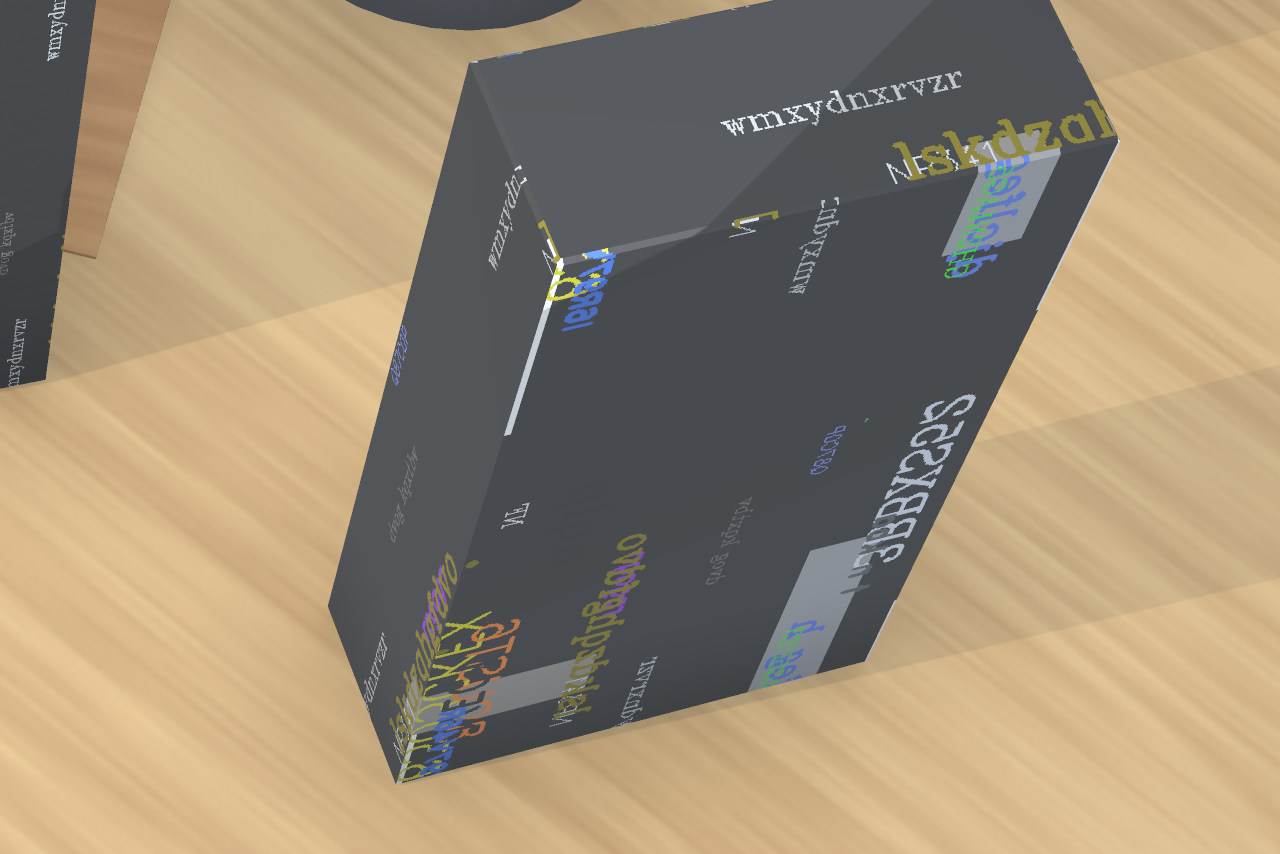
Query: Let me know whether point (658,714) is farther from the camera than 23 inches.
Result: Yes
Query: Find the distance between point (348,493) and the camera.
Result: 32.0 inches
Query: Guess how far point (763,318) is from the lens.
Result: 26.7 inches
Query: camera to the box @ (699,357) distance pls
Result: 26.8 inches
